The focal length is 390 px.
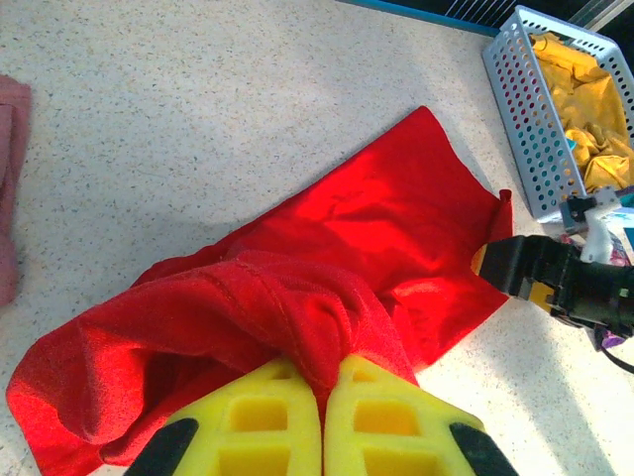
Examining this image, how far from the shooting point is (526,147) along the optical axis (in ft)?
1.830

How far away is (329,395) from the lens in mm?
71

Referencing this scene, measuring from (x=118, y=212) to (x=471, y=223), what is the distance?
15.91 inches

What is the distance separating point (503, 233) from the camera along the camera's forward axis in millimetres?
486

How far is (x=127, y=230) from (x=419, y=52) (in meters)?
0.491

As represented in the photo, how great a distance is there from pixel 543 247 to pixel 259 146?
11.87 inches

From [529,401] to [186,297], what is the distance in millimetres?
472

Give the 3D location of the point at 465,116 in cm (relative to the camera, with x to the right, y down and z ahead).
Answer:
(22.0, -18.0, 57.1)

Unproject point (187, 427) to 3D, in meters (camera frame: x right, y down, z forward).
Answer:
(-0.021, 0.030, 0.061)

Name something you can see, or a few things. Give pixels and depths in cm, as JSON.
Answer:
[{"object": "worktop", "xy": [198, 89], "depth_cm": 41.2}, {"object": "red t-shirt", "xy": [367, 229], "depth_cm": 42.1}]

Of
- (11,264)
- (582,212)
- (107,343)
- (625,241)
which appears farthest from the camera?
(625,241)

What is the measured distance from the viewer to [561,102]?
55.9cm

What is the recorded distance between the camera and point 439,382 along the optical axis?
0.401 meters

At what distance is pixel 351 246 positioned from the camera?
1.338ft

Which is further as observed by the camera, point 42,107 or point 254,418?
point 42,107

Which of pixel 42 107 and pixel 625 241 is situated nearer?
pixel 42 107

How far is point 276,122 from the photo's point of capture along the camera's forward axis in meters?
0.436

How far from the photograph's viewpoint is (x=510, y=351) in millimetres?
451
